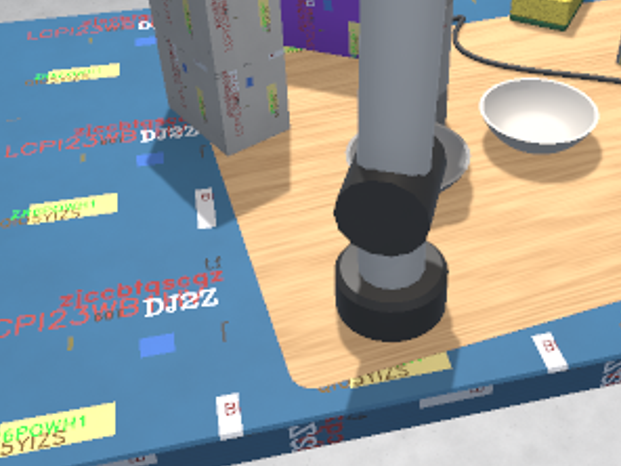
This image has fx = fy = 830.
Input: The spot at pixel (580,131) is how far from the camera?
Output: 650 mm
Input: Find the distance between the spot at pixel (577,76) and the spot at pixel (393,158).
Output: 370 mm
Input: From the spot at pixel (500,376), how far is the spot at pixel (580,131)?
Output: 255 mm
